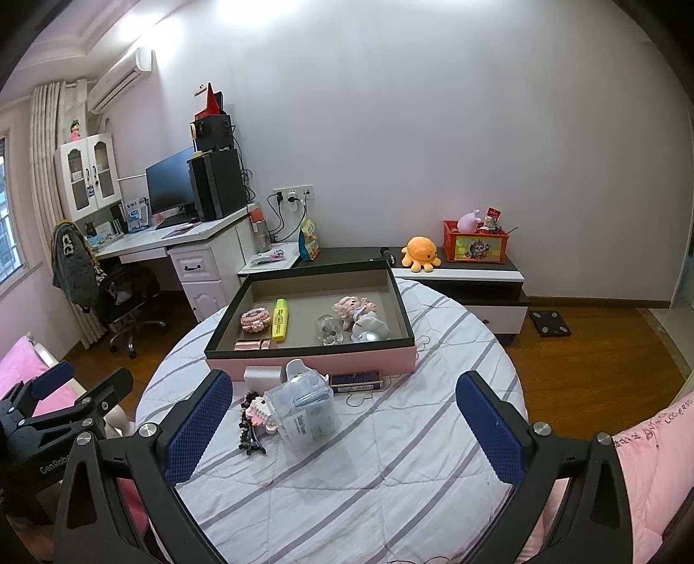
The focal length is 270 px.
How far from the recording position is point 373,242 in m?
1.553

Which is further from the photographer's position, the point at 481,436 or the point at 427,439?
the point at 427,439

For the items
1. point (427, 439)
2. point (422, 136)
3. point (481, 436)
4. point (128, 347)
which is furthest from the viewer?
point (128, 347)

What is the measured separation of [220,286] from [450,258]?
1171 millimetres

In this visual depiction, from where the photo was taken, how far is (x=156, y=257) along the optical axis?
3.951 feet

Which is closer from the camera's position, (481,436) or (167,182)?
(481,436)

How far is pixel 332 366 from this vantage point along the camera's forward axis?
322 millimetres

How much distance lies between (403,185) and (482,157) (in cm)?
48.5

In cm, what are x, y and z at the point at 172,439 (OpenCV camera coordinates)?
(-5.2, 4.6, 5.7)

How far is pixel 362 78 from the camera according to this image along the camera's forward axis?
112.0cm

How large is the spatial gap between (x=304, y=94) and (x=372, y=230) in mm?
884

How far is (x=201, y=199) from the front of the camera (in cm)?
122.6

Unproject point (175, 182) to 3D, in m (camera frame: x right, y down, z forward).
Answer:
(-1.102, -0.663, 1.396)

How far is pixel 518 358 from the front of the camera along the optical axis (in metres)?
1.156

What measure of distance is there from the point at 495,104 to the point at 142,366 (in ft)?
8.617

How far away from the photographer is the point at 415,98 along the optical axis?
1130 millimetres

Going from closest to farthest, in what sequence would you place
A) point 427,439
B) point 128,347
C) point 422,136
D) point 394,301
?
point 427,439, point 394,301, point 422,136, point 128,347

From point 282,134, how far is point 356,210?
2.050 feet

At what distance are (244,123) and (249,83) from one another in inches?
10.49

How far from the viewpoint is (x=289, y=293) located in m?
0.530

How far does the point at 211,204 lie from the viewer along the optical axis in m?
1.250

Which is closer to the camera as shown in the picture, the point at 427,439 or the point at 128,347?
the point at 427,439

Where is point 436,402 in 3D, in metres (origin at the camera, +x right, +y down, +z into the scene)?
(0.107, 0.141, 0.281)
